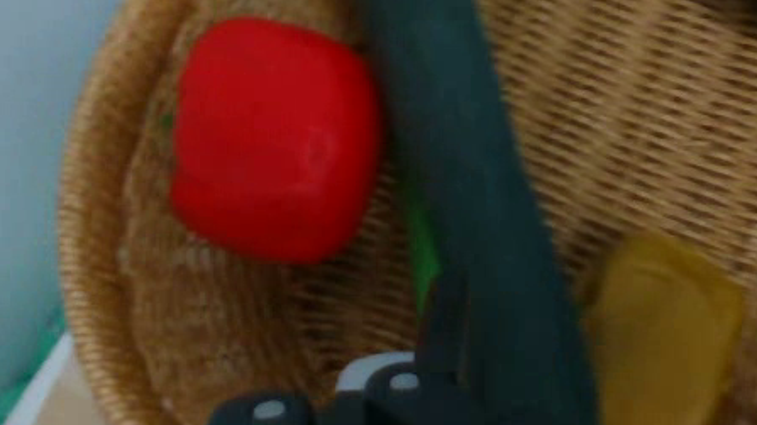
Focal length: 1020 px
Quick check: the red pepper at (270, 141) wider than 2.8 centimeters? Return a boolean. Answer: True
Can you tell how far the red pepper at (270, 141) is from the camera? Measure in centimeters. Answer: 31.2 centimeters.
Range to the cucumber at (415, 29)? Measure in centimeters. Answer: 31.2 centimeters.
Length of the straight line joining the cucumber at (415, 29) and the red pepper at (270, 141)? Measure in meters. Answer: 0.056 meters.
